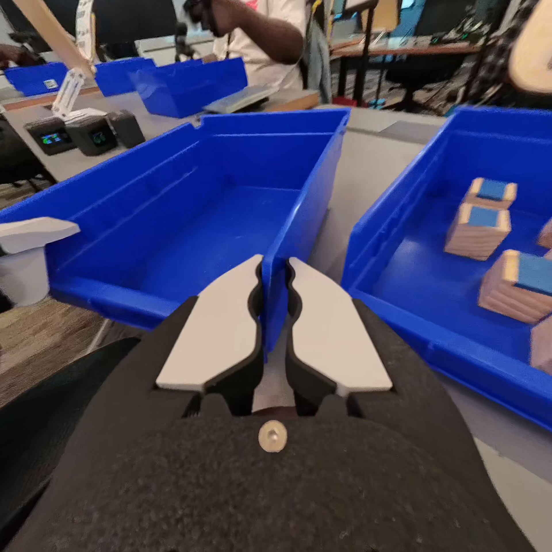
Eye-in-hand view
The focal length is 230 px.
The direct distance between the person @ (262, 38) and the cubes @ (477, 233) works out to 98.1 centimetres.
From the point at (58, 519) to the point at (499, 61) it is 204.6 centimetres.
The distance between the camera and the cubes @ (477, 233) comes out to 22.9 centimetres.
